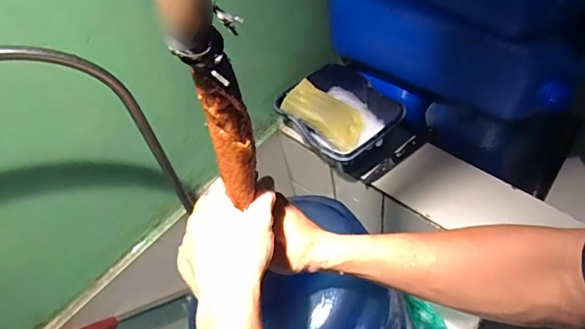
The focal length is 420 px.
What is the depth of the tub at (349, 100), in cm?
77.0
